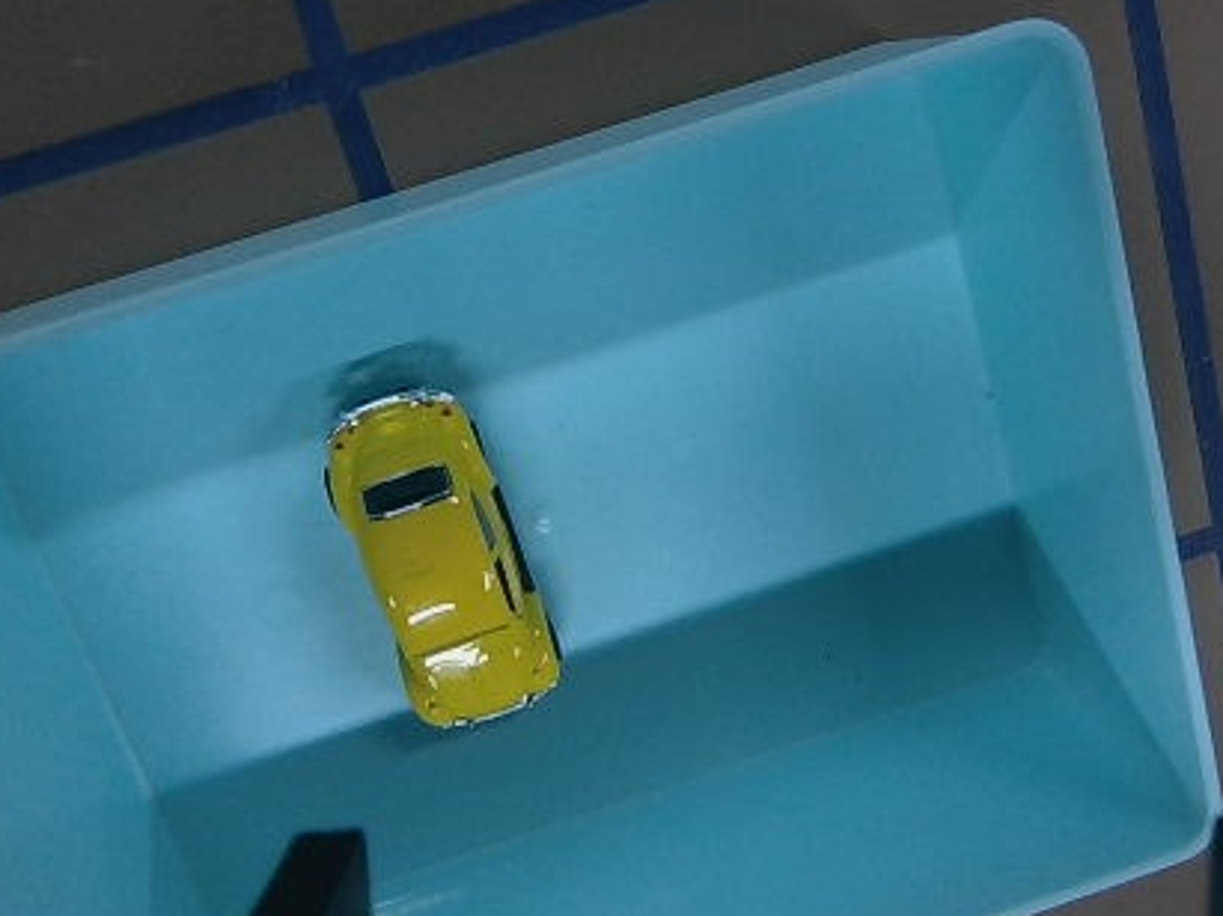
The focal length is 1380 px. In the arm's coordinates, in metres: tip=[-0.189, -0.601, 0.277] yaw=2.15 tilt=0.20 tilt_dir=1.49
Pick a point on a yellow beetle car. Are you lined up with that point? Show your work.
Yellow beetle car: at (438, 566)
Spot straight below the gripper: (577, 342)
Gap right in the image: about -0.044 m
Gap up in the image: about -0.057 m
Image right, in the arm's axes = (cos(yaw), sin(yaw)) = (cos(2.15), sin(2.15)) = (-0.547, 0.837)
Image up, in the arm's axes = (-sin(yaw), cos(yaw)) = (-0.837, -0.547)
Move = gap right * image right + gap up * image up = -0.044 * (-0.547, 0.837) + (-0.057) * (-0.837, -0.547) = (0.072, -0.006) m
Goal = tip + move = (-0.189, -0.601) + (0.072, -0.006) = (-0.117, -0.607) m
Distance to move = sqrt(0.072^2 + (-0.006)^2) = 0.072 m
Lined up (within 0.02 m)? 0.072 >= 0.02, so no
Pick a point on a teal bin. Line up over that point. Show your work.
Teal bin: at (1120, 388)
Spot straight below the gripper: (577, 342)
Gap right in the image: about 0.131 m
Gap up in the image: about 0.001 m
Image right, in the arm's axes = (cos(yaw), sin(yaw)) = (cos(2.15), sin(2.15)) = (-0.547, 0.837)
Image up, in the arm's axes = (-sin(yaw), cos(yaw)) = (-0.837, -0.547)
Move = gap right * image right + gap up * image up = 0.131 * (-0.547, 0.837) + 0.001 * (-0.837, -0.547) = (-0.072, 0.109) m
Goal = tip + move = (-0.189, -0.601) + (-0.072, 0.109) = (-0.261, -0.492) m
Distance to move = sqrt((-0.072)^2 + 0.109^2) = 0.131 m
Lined up before the move (within 0.02 m)? 0.131 >= 0.02, so no
